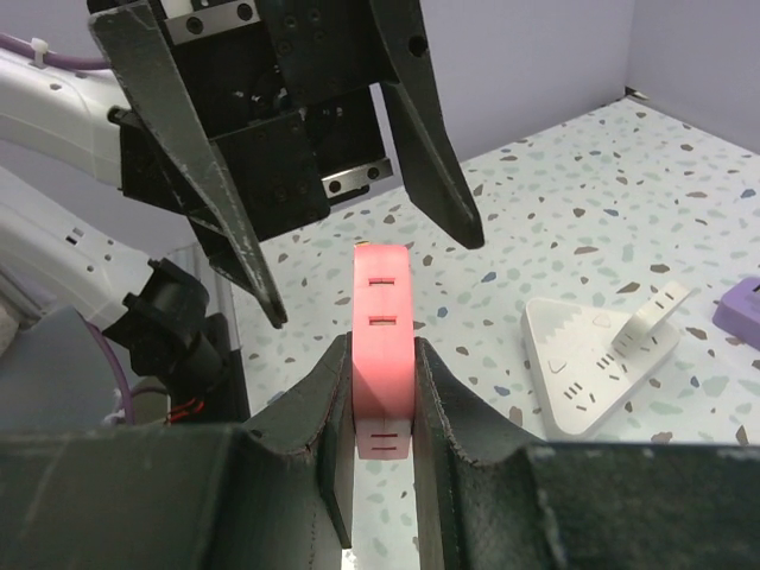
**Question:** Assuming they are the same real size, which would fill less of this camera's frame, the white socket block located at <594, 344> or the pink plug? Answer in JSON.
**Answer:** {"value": "the white socket block"}

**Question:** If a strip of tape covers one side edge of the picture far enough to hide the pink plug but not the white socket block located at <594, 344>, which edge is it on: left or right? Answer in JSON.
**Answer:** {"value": "left"}

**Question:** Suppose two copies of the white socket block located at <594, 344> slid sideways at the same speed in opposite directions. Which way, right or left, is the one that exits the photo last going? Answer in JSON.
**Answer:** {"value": "left"}

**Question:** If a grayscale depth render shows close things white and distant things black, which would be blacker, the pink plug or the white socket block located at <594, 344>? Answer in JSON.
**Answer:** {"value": "the white socket block"}

